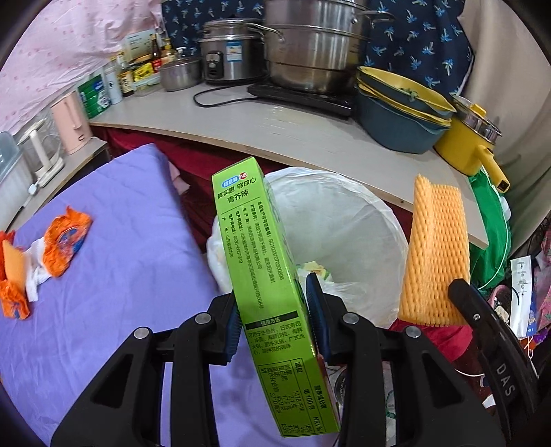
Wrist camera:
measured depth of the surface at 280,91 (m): 0.451
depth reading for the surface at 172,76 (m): 0.580
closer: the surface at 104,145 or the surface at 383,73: surface at 383,73
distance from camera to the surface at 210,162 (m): 0.523
